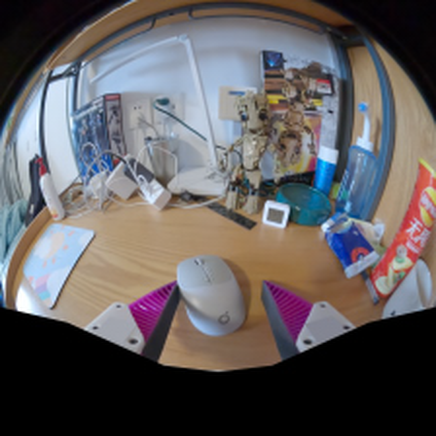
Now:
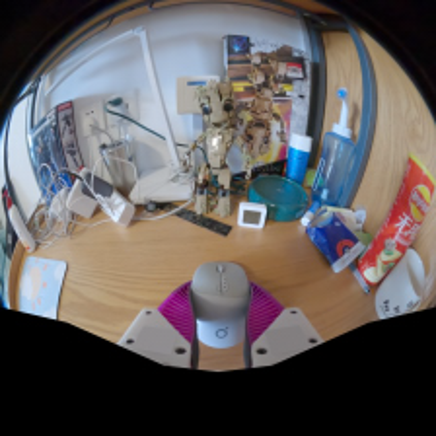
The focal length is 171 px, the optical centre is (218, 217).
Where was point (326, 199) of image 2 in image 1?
[348, 211]
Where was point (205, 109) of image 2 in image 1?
[243, 117]
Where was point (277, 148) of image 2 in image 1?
[307, 160]
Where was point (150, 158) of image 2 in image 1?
[191, 157]
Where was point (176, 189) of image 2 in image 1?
[211, 185]
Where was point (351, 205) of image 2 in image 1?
[372, 219]
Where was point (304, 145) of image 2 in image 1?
[331, 157]
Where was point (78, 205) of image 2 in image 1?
[118, 185]
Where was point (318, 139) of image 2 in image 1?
[346, 154]
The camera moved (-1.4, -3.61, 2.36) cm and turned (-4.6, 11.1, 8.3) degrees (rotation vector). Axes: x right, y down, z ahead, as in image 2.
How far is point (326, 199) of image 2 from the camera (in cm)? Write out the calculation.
In image 1: (348, 211)
Lens distortion: too large to triangulate
Depth ≈ 30.1 cm
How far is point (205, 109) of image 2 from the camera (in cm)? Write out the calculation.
In image 1: (243, 117)
Lens distortion: too large to triangulate
Depth ≈ 24.8 cm
